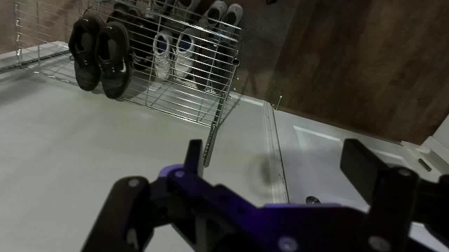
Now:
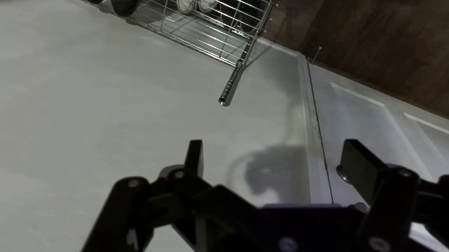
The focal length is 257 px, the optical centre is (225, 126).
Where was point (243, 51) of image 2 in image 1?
[217, 110]
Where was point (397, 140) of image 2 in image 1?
hidden
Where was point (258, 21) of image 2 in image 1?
[227, 80]
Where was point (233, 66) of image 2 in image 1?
[209, 127]
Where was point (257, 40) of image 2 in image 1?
[228, 94]
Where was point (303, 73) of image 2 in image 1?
[269, 121]
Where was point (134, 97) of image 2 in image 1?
[131, 173]
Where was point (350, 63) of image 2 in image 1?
[308, 105]
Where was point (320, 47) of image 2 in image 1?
[280, 96]
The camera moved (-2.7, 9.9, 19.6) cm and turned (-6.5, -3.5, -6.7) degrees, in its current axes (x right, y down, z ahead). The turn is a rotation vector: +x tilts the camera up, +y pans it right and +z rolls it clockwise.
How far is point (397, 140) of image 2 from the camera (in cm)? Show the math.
Same point in image 1: hidden, so can't triangulate
Depth by eye ≈ 99.8 cm
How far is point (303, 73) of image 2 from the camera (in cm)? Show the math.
Same point in image 1: (269, 121)
Lens distortion: small
Corrected for the turn = (269, 121) rotated by (6.5, 3.5, 6.7) degrees = (288, 98)
Disparity in y = 98 − 73 = 25 px
Pixels from centre = 98 − 126 = -28 px
Depth = (focal length × move down − pixels from centre × move ahead) ÷ disparity = (257 × 9.9 − (-28) × 19.6) ÷ 25 = (2544.3 − (-548.8)) ÷ 25 = 3093.1 ÷ 25 = 123.7 cm
